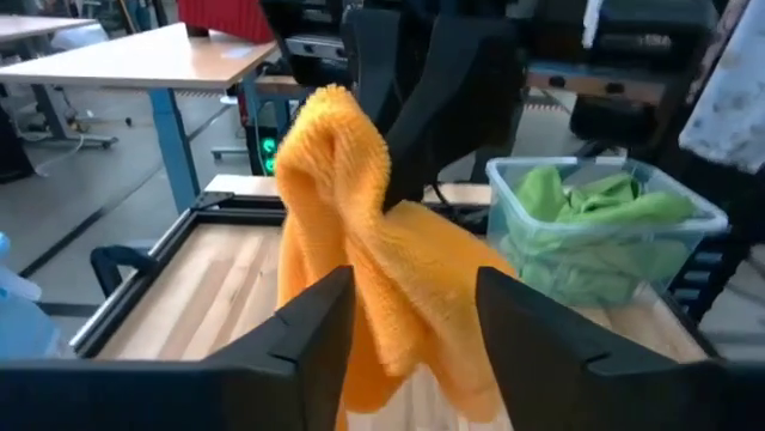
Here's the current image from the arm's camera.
The side offset from the fingertips to the orange microfiber towel @ (415, 256) works out to 1 millimetre left.
Moving straight along its axis, the tool tip reaches the level of the orange microfiber towel @ (415, 256) after 12 millimetres.
